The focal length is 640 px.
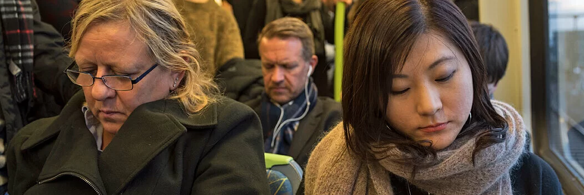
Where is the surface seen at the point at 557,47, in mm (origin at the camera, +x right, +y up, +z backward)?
(1402, 267, -3306)

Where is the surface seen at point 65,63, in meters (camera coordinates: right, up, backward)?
(-0.81, 0.12, -2.34)

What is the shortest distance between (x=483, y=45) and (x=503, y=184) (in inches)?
66.4

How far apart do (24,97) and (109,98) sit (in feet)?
2.20

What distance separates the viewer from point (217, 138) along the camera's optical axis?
1.67m

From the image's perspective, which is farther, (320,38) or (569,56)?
(320,38)

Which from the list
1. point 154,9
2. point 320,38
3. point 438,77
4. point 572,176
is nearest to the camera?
point 438,77

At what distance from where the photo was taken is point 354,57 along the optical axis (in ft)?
4.29

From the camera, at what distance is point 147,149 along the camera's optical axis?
5.31ft

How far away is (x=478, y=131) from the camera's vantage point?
1.30 m

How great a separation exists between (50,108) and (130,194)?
3.36 ft

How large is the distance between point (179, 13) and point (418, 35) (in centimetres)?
90

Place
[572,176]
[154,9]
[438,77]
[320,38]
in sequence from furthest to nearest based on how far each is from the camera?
[320,38] > [572,176] > [154,9] > [438,77]

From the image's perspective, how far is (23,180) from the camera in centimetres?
181

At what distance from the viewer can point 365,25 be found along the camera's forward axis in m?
1.30

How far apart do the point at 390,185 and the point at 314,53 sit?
270 cm

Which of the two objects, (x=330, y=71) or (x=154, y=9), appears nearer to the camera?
(x=154, y=9)

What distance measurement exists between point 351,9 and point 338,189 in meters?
2.93

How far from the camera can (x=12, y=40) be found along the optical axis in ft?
7.21

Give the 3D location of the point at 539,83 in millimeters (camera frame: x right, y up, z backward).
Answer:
(1409, 78, -3557)

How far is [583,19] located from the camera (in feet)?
9.30

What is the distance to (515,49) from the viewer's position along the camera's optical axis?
3710 mm
